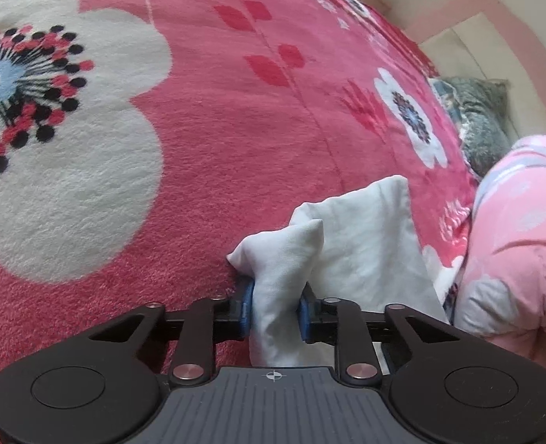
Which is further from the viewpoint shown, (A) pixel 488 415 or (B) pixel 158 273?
(B) pixel 158 273

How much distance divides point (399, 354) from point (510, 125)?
1155mm

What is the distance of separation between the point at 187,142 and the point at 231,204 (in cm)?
4.4

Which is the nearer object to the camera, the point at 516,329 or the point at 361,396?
the point at 361,396

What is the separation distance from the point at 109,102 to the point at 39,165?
5.5cm

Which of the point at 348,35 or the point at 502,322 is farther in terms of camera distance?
the point at 348,35

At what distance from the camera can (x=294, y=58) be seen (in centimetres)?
29.4

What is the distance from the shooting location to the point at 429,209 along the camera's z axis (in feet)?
1.270

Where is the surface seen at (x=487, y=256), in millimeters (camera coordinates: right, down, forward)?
(259, 42, 293)

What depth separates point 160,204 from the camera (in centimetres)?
13.9

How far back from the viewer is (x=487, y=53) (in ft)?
2.581

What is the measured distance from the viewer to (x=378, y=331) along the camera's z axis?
0.092m

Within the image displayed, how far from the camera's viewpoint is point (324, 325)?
0.100 meters

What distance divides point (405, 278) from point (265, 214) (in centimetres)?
12.5

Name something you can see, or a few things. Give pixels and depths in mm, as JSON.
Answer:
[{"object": "pink padded jacket", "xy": [528, 258], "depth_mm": 233}, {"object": "pink flowered blanket", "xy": [234, 117], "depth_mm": 198}, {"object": "grey garment", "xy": [481, 124], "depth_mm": 715}, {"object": "white cloth", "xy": [278, 266], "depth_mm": 131}]

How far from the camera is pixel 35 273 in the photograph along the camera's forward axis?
90 millimetres

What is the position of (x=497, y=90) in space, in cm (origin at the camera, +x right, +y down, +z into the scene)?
(80.2, -47.2, 76.5)

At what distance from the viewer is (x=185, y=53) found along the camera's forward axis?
0.191 meters
